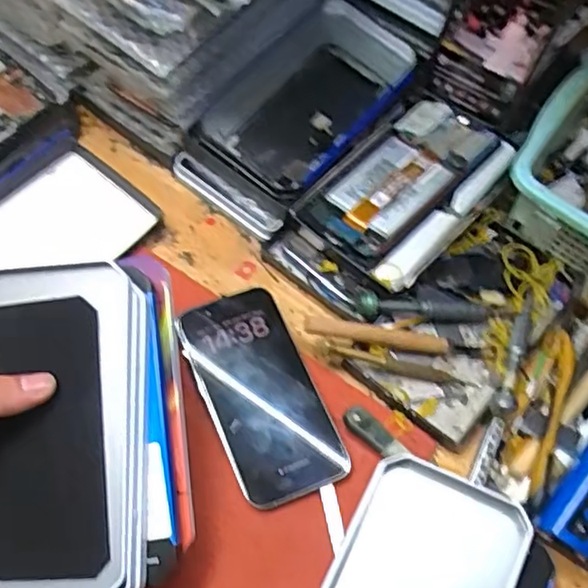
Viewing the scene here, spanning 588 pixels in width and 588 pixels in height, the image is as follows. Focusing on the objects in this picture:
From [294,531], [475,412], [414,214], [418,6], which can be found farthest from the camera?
[418,6]

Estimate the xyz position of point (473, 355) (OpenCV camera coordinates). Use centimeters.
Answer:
(12.6, 4.6, 44.7)

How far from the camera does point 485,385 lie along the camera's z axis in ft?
1.430

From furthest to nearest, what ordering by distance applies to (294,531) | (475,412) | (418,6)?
(418,6)
(475,412)
(294,531)

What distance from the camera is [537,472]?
0.392m

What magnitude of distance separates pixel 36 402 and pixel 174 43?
9.60 inches

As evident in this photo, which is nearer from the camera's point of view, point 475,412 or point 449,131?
point 475,412

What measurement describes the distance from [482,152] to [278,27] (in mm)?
183

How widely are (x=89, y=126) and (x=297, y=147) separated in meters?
0.172

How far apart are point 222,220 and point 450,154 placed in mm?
178

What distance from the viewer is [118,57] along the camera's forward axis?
0.446 m

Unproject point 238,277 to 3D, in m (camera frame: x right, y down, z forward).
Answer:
(-0.042, -0.010, 0.467)

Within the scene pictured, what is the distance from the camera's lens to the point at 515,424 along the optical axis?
0.412m

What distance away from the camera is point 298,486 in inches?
14.65

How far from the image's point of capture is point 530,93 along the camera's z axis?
494 millimetres

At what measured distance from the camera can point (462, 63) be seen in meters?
0.499

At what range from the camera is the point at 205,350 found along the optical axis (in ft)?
1.374

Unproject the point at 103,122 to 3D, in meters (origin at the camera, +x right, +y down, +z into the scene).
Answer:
(-0.152, -0.131, 0.514)

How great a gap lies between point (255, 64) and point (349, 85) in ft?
0.242

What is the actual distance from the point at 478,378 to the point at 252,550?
0.201m

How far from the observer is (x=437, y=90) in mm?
525

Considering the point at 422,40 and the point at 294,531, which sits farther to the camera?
the point at 422,40
